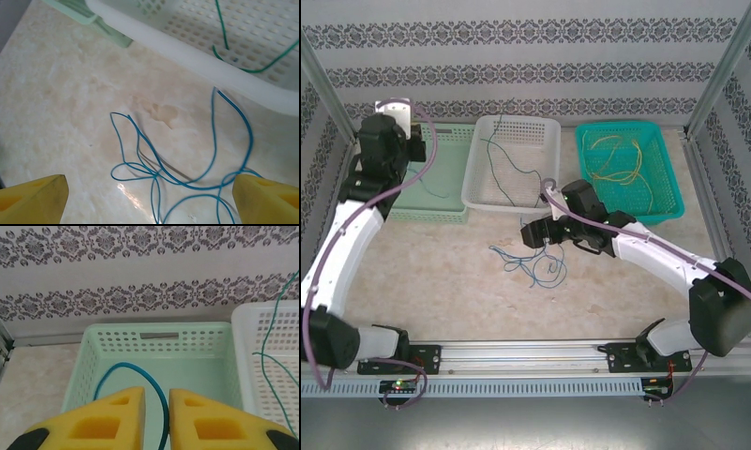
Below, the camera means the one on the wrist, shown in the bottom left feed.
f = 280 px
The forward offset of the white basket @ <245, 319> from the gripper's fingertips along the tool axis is 32.7 centimetres.
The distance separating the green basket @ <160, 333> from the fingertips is 39.1 centimetres.
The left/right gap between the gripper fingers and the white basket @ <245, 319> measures 14.4 centimetres to the right.
